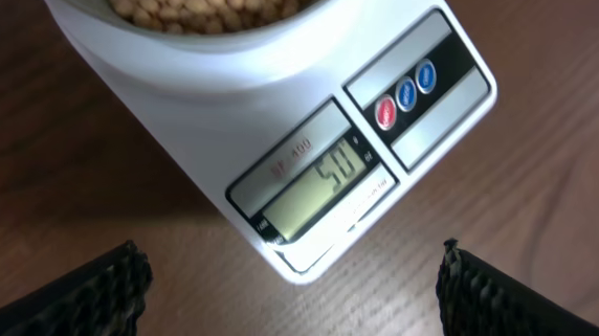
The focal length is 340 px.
Query: If the end effector should aim straight at the white scale @ (305, 151), what in-plane move is needed? (Unit: cm) Answer in a sentence.
Result: Aiming the tool tip at the white scale @ (305, 151) without moving forward requires 0.5 centimeters right and 0.1 centimeters up.
Query: find the forward offset of the white scale @ (305, 151) from the fingertips along the gripper's pointing direction
(Unit: cm) Answer in a sentence.
Result: Ignoring sideways offset, the white scale @ (305, 151) is ahead of the fingertips along the gripper's pointing direction by 7.1 centimeters.
